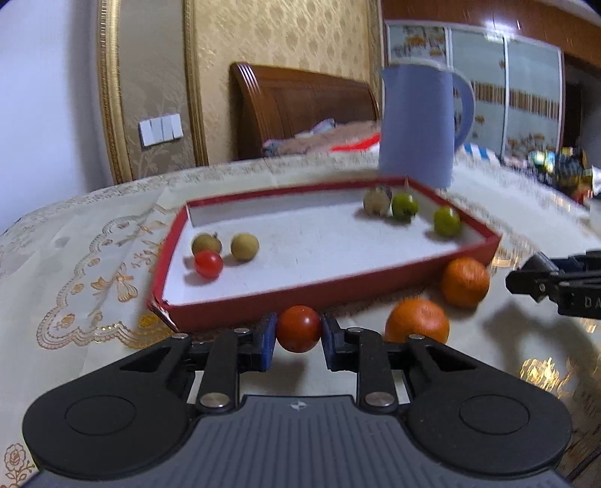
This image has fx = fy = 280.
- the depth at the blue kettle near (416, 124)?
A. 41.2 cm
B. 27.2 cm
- A
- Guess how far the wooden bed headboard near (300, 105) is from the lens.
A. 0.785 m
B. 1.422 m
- B
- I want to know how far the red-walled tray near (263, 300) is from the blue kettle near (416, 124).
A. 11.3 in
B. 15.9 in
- B
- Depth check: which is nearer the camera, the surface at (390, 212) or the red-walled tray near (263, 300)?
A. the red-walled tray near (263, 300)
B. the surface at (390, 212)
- A
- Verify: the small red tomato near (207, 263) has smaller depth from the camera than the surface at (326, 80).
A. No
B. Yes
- B
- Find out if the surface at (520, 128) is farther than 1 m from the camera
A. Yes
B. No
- A
